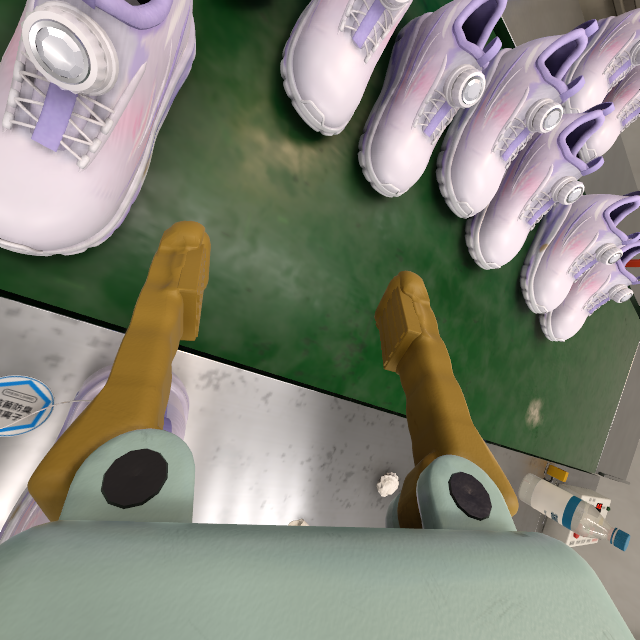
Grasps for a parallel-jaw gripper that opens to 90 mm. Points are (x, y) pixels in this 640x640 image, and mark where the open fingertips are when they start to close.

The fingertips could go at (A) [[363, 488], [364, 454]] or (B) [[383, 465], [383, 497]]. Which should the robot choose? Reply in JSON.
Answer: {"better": "B", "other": "misses"}

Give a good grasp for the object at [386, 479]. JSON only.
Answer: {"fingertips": [[373, 499], [395, 464]]}

